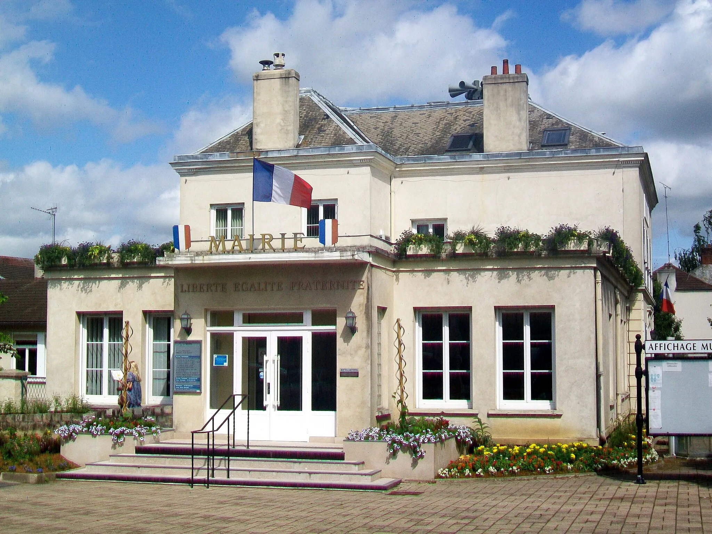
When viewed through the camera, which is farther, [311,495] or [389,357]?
[389,357]

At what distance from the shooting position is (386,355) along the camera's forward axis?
16.8m

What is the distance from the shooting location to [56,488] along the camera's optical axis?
13.6 meters

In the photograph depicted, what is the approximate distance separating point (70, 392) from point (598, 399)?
1203 centimetres

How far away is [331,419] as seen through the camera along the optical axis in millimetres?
15680

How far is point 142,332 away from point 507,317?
842 cm

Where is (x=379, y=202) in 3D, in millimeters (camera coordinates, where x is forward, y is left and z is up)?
(18734, -540, 1507)

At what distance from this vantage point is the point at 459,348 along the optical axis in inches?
661

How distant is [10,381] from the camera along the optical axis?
1956cm

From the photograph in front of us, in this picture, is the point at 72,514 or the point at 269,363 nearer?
the point at 72,514

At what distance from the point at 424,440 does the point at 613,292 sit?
792 cm

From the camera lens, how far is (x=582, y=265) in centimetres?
1585

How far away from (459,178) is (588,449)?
774cm

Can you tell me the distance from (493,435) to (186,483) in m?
6.08

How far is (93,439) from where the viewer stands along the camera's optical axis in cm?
1542

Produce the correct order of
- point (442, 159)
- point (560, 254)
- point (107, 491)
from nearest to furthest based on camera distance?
1. point (107, 491)
2. point (560, 254)
3. point (442, 159)

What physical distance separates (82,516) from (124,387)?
20.3 feet

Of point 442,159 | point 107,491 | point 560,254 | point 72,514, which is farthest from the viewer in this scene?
point 442,159

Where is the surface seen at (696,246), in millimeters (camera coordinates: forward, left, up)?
(69750, -29647, 1799)

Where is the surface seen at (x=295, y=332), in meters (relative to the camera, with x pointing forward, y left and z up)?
(16.09, 1.21, -1.31)

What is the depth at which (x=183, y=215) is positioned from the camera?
19.2 meters

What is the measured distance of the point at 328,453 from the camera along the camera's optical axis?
14148 millimetres

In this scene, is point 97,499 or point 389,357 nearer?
point 97,499
